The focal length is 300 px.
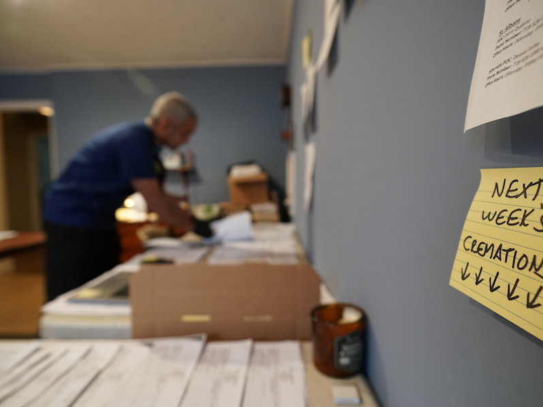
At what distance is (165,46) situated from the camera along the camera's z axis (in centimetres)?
290

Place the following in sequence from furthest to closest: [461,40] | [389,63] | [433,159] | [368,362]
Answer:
[368,362] > [389,63] > [433,159] > [461,40]

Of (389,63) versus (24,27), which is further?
(24,27)

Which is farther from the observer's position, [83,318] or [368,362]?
[83,318]

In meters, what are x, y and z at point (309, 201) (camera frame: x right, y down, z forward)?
(0.15, -0.01, 1.21)

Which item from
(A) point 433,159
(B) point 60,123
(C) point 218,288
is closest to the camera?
(A) point 433,159

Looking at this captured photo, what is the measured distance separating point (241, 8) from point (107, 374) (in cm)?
244

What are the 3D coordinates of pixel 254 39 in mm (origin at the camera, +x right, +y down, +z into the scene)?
(-159, -1514, 2782)

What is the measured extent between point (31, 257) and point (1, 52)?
246 cm

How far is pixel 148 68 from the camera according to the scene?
3.37 meters

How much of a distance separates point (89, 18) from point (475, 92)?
301cm

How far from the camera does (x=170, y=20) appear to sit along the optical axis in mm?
2398

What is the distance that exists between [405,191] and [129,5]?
2589 mm

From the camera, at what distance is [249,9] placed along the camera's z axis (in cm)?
227

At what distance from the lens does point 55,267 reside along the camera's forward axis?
1394mm

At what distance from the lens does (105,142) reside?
1420mm

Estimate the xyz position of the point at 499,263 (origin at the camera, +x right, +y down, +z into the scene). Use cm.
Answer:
(15, 4, 20)

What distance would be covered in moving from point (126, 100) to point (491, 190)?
3830 mm

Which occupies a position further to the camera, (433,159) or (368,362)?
(368,362)

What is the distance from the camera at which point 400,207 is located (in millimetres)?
383

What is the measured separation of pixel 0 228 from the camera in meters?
3.84

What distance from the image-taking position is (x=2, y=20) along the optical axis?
96.1 inches

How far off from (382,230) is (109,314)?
681 millimetres
